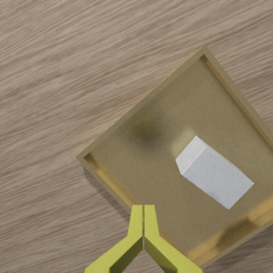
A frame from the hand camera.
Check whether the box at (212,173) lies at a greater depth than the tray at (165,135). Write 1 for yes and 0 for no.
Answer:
0
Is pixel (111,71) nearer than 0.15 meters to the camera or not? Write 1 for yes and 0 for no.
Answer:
0
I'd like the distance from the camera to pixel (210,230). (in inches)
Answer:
12.1 inches.
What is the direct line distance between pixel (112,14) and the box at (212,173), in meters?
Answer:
0.205 meters.
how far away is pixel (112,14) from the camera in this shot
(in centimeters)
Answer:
25.4 centimeters.
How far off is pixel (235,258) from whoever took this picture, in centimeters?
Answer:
31.9 centimeters.
